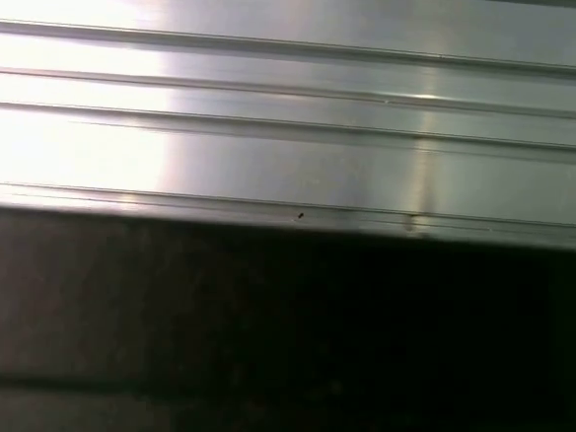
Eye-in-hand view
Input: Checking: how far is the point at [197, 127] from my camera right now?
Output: about 20.1cm
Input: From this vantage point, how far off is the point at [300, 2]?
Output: about 19.6cm
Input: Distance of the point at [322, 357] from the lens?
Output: about 16.5cm
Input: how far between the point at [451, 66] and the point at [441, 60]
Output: about 0.6cm
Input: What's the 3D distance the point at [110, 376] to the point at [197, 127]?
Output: about 12.4cm
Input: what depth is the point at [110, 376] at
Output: about 16.2cm
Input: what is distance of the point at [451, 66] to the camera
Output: about 20.1cm
